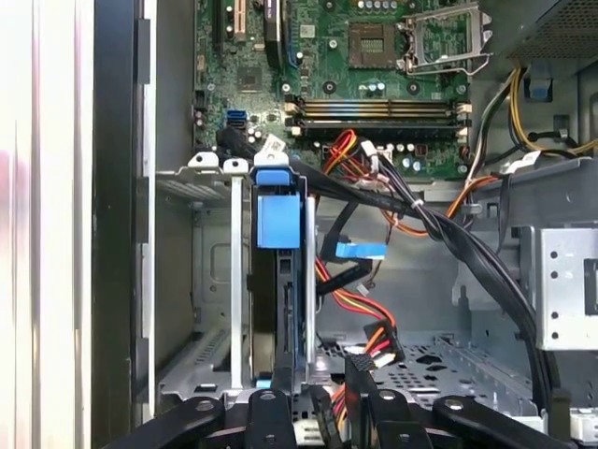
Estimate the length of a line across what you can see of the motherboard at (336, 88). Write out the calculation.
Actual size ~ 24.4 cm
Edges: (195, 87), (468, 90)
Apparent size = sqrt((468 - 195)**2 + (90 - 87)**2) = 273 px
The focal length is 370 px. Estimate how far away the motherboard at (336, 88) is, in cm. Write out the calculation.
Depth = focal length * actual size / apparent size = 370 * 24.4 / 273 = 33.1 cm
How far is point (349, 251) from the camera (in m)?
0.17
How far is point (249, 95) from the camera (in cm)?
32.7
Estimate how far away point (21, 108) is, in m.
0.34
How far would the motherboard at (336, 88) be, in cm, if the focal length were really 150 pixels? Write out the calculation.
Depth = focal length * actual size / apparent size = 150 * 24.4 / 273 = 13.4 cm
